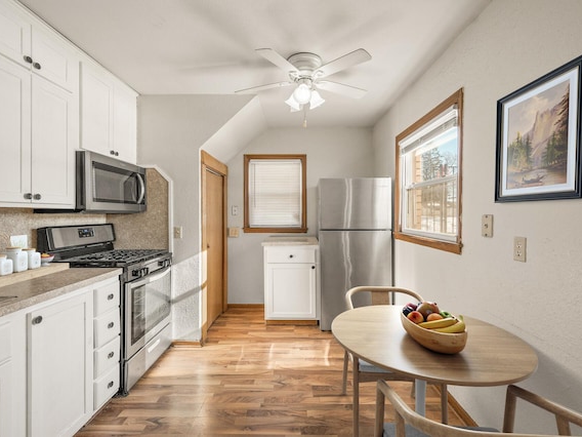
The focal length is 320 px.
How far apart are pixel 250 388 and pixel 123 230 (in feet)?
6.19

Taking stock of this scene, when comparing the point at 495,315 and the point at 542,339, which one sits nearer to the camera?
the point at 542,339

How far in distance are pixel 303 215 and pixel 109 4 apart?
9.85ft

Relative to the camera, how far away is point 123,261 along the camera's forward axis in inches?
91.6

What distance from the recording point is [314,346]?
3.15m

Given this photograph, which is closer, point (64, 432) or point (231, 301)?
point (64, 432)

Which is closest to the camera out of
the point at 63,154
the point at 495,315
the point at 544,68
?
the point at 544,68

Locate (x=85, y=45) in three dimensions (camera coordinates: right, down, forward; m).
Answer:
(-1.41, -1.18, 2.21)

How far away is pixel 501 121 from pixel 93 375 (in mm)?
2721

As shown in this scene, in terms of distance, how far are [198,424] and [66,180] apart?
6.00 feet

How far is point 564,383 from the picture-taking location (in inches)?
49.6

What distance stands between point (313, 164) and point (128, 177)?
7.51 ft

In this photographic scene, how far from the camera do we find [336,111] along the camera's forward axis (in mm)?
3604

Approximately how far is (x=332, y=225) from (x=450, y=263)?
1496 millimetres

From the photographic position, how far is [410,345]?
1.33m

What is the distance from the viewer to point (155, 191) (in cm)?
313

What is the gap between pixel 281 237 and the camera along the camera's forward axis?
4.24m

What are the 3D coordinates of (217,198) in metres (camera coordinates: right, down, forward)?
(-0.91, -0.25, 3.99)

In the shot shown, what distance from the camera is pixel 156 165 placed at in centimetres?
313

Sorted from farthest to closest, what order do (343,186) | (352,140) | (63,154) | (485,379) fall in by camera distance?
(352,140)
(343,186)
(63,154)
(485,379)

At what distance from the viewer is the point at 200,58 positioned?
2373 mm

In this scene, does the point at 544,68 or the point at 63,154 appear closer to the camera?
the point at 544,68

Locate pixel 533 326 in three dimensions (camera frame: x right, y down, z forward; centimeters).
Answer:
(108, 48, 143)
